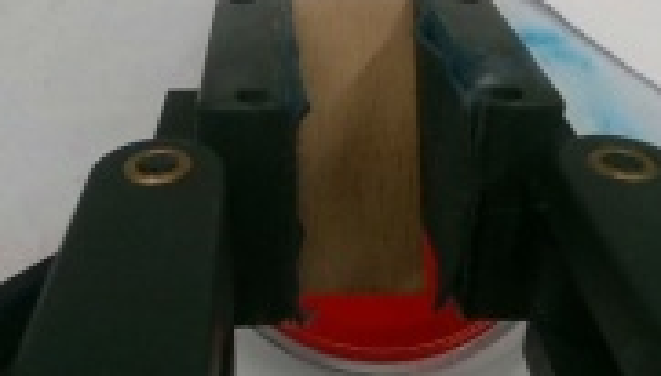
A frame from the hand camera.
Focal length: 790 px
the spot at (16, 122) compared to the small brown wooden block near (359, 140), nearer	small brown wooden block near (359, 140)
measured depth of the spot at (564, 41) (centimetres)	18.4
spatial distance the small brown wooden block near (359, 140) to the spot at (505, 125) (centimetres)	2.3
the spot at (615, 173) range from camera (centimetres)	7.8
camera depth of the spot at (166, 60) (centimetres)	18.6
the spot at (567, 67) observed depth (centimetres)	18.3
